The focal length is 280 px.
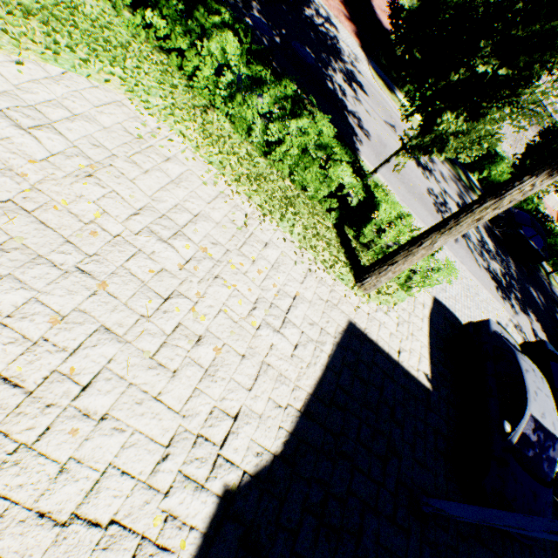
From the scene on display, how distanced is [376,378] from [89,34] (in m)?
9.30

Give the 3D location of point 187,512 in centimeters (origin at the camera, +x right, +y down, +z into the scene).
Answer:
(-110, 280, 335)

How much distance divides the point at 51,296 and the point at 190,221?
7.86ft

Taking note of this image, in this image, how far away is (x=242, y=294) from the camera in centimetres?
508

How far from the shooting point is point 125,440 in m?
3.30

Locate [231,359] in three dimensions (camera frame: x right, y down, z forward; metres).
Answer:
(-0.76, 1.29, 4.45)

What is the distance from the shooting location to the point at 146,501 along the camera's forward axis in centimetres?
319

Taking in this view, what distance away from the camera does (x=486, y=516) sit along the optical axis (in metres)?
4.45

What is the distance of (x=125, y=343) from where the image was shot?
3719 millimetres

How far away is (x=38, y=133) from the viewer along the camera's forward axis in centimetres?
424

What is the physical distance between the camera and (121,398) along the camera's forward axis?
3.45 metres

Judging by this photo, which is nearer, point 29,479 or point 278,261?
point 29,479

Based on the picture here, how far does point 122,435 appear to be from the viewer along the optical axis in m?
3.31

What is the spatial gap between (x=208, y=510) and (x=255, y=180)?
19.8 feet

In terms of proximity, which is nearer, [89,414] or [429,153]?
[89,414]

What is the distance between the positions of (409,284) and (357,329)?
3.28 m

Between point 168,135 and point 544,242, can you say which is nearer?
point 168,135

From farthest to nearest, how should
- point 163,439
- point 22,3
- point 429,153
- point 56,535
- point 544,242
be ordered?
point 544,242, point 429,153, point 22,3, point 163,439, point 56,535

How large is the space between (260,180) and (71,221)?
13.0 feet

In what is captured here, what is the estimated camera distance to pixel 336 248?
7.27 meters

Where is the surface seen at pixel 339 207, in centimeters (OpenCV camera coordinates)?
(163, -192, 752)

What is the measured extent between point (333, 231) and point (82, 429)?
6434 millimetres

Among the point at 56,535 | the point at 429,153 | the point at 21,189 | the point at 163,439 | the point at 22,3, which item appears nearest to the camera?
the point at 56,535
